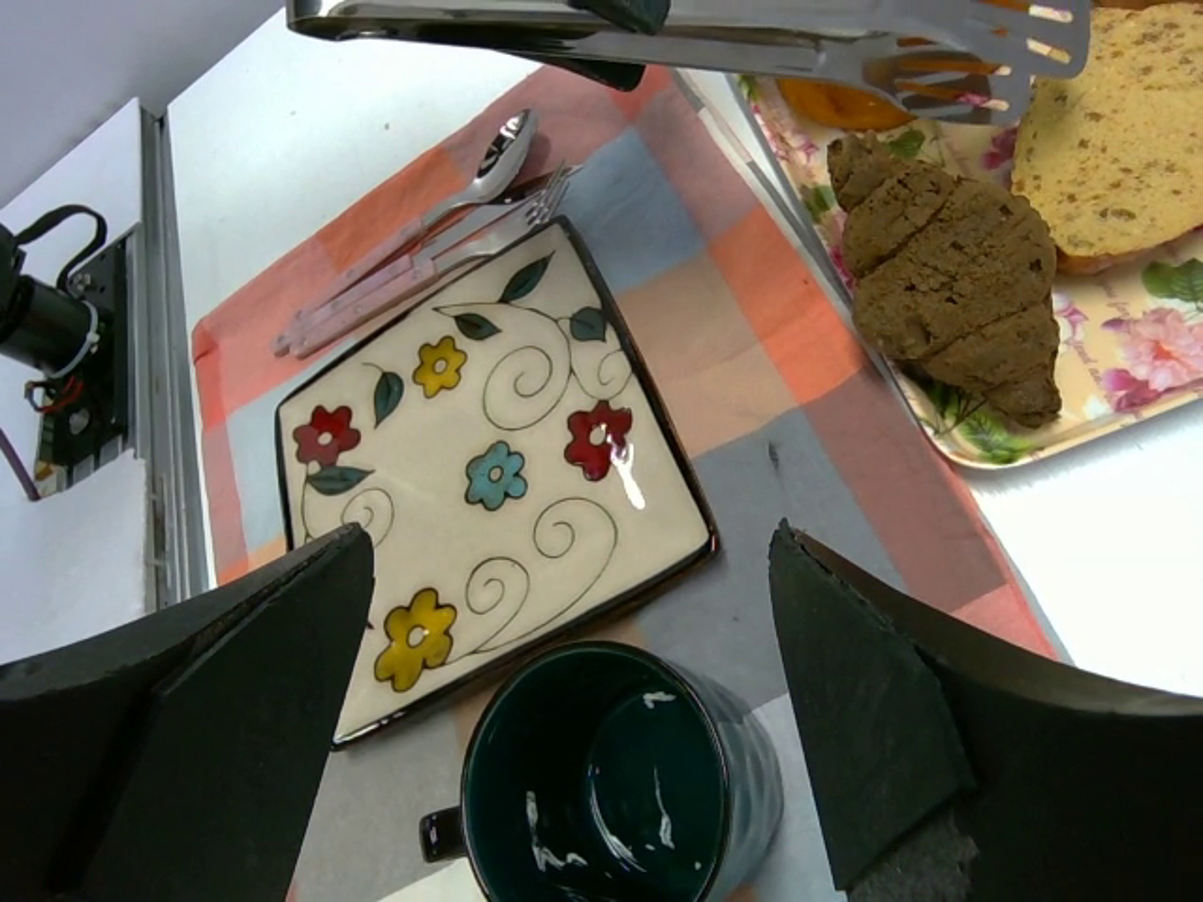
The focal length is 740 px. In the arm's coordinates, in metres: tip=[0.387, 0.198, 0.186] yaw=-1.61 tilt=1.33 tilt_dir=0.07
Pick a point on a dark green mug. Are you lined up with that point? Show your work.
Dark green mug: pixel (624, 780)
Where the gripper would land if lowered vertically: (752, 662)
Gap right in the image ≈ -0.052 m
Gap up in the image ≈ -0.043 m
Image right, in the arm's axes = (cos(yaw), sin(yaw)) = (cos(-1.61), sin(-1.61)) = (-0.039, -0.999)
Image up, in the arm's axes = (-sin(yaw), cos(yaw)) = (0.999, -0.039)
Move = gap right × image right + gap up × image up = -0.052 × (-0.039, -0.999) + (-0.043) × (0.999, -0.039) = (-0.041, 0.054) m
New position = tip + move = (0.387, 0.198) + (-0.041, 0.054) = (0.346, 0.252) m
Length of the move = √((-0.041)² + 0.054²) = 0.068 m
Lined up (within 0.02 m)? 0.068 ≥ 0.02, so no
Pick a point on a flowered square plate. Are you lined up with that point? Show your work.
Flowered square plate: pixel (495, 436)
Where the gripper would land if lowered vertically: (752, 662)
Gap right in the image ≈ -0.120 m
Gap up in the image ≈ 0.116 m
Image right, in the arm's axes = (cos(yaw), sin(yaw)) = (cos(-1.61), sin(-1.61)) = (-0.039, -0.999)
Image up, in the arm's axes = (-sin(yaw), cos(yaw)) = (0.999, -0.039)
Move = gap right × image right + gap up × image up = -0.120 × (-0.039, -0.999) + 0.116 × (0.999, -0.039) = (0.121, 0.115) m
New position = tip + move = (0.387, 0.198) + (0.121, 0.115) = (0.508, 0.313) m
Length of the move = √(0.121² + 0.115²) = 0.167 m
Lined up (within 0.02 m)? 0.167 ≥ 0.02, so no
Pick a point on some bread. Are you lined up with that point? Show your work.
Bread: pixel (1109, 141)
Where the gripper would land if lowered vertically: (752, 662)
Gap right in the image ≈ 0.156 m
Gap up in the image ≈ 0.175 m
Image right, in the arm's axes = (cos(yaw), sin(yaw)) = (cos(-1.61), sin(-1.61)) = (-0.039, -0.999)
Image up, in the arm's axes = (-sin(yaw), cos(yaw)) = (0.999, -0.039)
Move = gap right × image right + gap up × image up = 0.156 × (-0.039, -0.999) + 0.175 × (0.999, -0.039) = (0.169, -0.163) m
New position = tip + move = (0.387, 0.198) + (0.169, -0.163) = (0.556, 0.035) m
Length of the move = √(0.169² + (-0.163)²) = 0.235 m
Lined up (within 0.02 m)? 0.235 ≥ 0.02, so no
